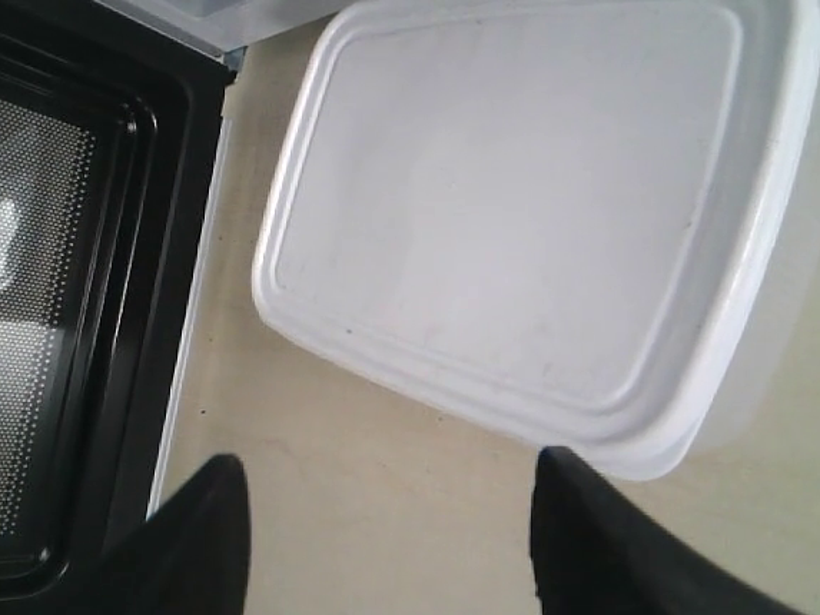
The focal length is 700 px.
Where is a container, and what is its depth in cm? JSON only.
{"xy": [517, 215], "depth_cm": 21.4}
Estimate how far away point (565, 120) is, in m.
0.211
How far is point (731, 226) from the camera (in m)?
0.167
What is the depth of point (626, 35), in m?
0.205
